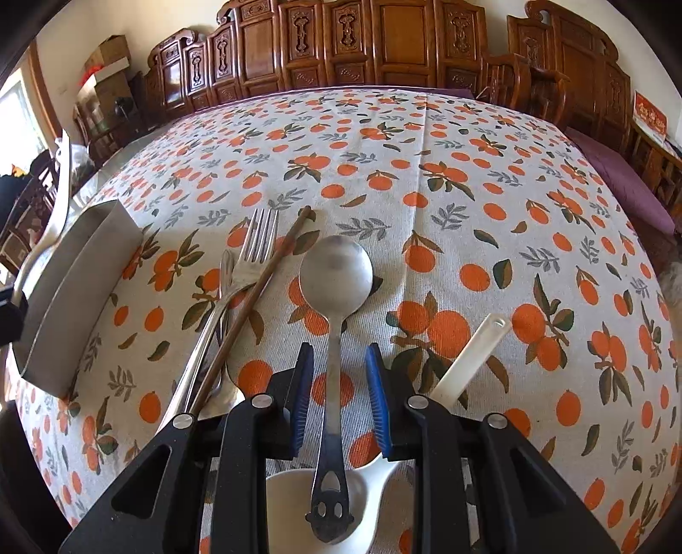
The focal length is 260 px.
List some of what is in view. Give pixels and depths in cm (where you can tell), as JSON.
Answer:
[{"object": "white ceramic spoon", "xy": [468, 359], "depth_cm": 10.7}, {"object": "orange-print cloth", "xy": [426, 170], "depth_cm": 22.3}, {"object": "brown chopstick", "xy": [264, 281], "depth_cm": 16.5}, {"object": "metal fork", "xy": [252, 264], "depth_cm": 17.6}, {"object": "metal spoon", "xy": [336, 273], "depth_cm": 15.0}, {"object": "grey tray", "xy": [76, 290]}]

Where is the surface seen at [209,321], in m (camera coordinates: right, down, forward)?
(-0.083, 0.022, 0.154)

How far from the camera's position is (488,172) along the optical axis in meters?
0.217

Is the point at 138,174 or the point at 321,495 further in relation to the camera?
the point at 138,174

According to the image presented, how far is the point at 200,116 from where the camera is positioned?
547mm

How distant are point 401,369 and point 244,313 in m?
0.096

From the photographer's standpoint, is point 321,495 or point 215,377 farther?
point 215,377

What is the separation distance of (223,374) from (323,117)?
374mm

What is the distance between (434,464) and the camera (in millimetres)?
52

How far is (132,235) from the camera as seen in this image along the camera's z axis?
0.205 m

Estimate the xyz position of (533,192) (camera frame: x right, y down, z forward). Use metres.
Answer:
(0.193, -0.095, 0.197)

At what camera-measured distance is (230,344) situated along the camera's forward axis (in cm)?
14.2

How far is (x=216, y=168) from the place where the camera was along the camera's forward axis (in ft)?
0.928

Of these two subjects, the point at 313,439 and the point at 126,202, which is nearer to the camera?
the point at 313,439

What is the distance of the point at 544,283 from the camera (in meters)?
0.140

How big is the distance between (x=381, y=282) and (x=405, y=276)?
1.5 centimetres

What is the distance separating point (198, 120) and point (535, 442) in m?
0.819

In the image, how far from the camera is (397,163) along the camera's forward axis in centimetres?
23.4
